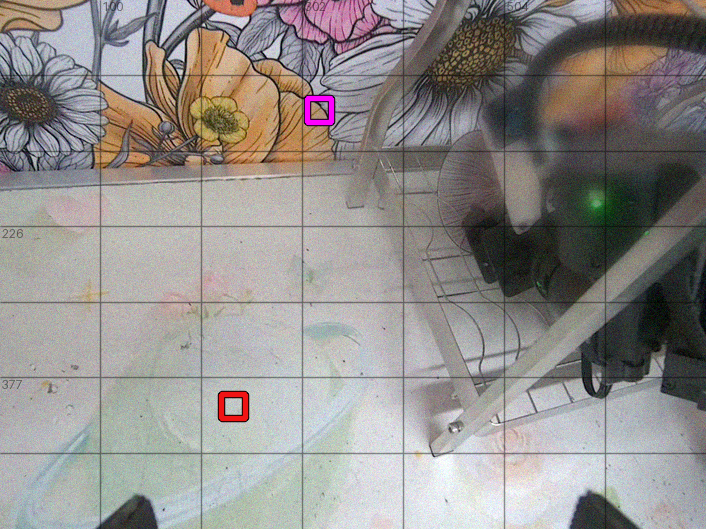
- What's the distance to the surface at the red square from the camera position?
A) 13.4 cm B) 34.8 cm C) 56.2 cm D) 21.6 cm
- B
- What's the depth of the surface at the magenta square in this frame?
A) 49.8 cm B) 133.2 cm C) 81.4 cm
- A
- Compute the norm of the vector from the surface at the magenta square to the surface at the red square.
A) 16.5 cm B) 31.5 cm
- B
